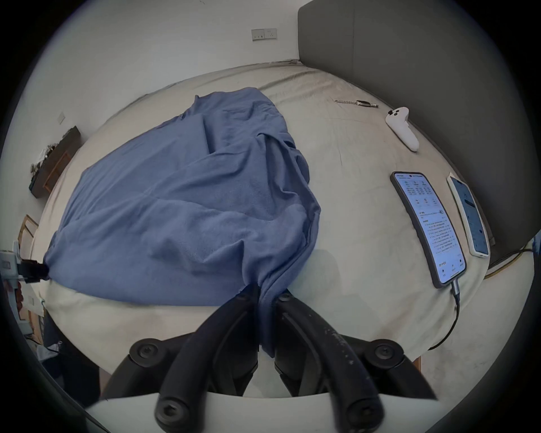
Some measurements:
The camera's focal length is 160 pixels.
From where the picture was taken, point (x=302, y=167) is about 7 inches away.
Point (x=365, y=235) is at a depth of 6 inches.
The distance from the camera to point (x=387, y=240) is 5 inches.
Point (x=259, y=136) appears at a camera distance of 8 inches.
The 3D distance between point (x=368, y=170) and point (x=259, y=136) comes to 6 inches.
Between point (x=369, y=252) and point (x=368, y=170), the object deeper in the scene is point (x=368, y=170).
